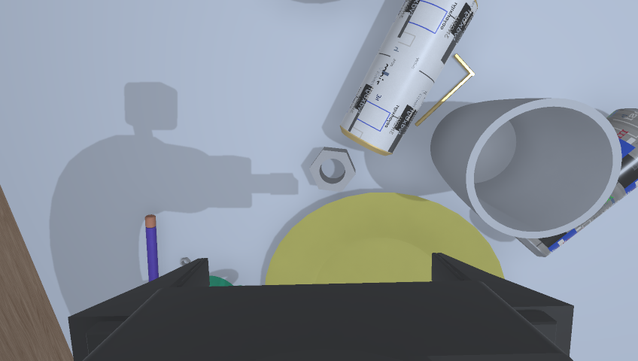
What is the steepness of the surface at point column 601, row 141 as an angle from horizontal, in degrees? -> 90 deg
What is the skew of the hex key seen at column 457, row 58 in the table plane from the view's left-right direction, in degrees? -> 46 deg
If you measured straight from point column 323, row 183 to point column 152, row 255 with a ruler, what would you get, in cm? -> 21.7 centimetres
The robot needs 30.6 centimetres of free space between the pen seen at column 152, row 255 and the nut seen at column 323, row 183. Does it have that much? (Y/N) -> N
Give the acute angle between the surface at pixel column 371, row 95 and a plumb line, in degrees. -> 53 deg
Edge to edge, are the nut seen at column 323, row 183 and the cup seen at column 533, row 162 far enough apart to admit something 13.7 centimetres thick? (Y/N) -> N
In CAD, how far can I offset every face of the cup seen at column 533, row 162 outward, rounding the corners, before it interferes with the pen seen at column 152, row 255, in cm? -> 29.8 centimetres
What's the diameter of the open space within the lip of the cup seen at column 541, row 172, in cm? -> 7.8 centimetres
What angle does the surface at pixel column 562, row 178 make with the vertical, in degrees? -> 1 deg
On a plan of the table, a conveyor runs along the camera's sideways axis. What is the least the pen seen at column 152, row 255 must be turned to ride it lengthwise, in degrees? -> 85 deg
